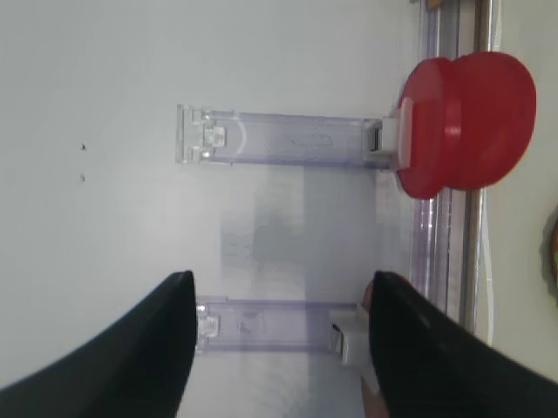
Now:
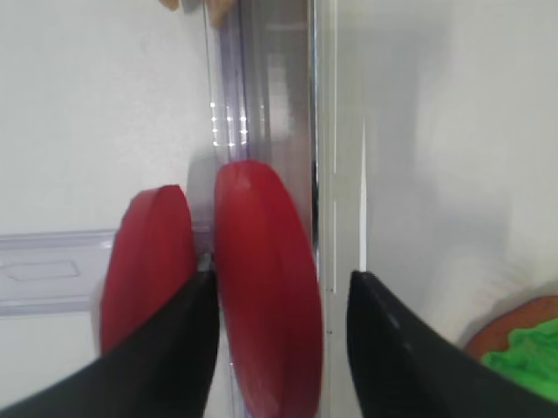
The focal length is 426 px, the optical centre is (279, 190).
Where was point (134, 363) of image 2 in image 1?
on the gripper
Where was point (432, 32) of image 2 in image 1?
[540, 23]
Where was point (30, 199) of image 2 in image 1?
[311, 96]
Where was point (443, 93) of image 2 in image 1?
[546, 55]
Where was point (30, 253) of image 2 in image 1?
[305, 128]
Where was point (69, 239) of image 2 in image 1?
[329, 122]
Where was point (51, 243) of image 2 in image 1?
[319, 123]
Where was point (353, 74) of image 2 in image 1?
[498, 40]
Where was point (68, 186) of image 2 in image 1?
[334, 90]
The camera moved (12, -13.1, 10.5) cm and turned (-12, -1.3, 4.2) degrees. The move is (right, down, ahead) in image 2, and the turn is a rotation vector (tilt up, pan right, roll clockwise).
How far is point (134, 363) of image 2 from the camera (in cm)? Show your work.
Match in image 1: it moves with the camera, so can't triangulate
Depth: about 7.3 cm
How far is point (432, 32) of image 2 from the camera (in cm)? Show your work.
Match in image 1: (540, 23)
Lens distortion: small
Without the rotation = (540, 23) rotated by (12, 1.3, -4.2) degrees = (568, -118)
Disparity in y = -118 - 32 = -150 px
Pixels from centre = -118 - 190 = -308 px
Depth = (focal length * move down - pixels from centre * move ahead) / disparity = (426 * (-13.1) - (-308) * 10.5) / (-150) = (-5580.6 - (-3234)) / (-150) = -2346.6 / (-150) = 15.6 cm
